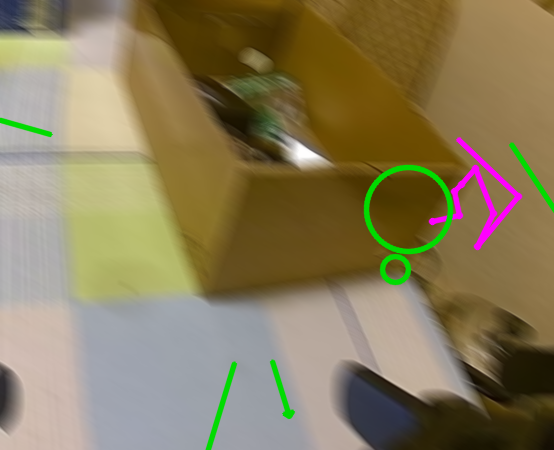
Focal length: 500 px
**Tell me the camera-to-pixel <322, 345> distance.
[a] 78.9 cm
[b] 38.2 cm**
[b] 38.2 cm

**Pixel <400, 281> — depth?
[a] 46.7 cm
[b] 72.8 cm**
[a] 46.7 cm

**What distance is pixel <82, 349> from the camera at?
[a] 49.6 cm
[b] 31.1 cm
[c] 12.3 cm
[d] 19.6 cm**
[b] 31.1 cm

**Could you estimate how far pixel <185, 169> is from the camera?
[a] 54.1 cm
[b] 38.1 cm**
[b] 38.1 cm

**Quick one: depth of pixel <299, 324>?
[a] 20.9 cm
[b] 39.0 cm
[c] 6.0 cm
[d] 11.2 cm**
[b] 39.0 cm

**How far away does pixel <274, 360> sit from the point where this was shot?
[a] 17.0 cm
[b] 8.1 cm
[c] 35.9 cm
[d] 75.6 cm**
[c] 35.9 cm

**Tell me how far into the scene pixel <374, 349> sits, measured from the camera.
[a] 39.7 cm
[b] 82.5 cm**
[a] 39.7 cm

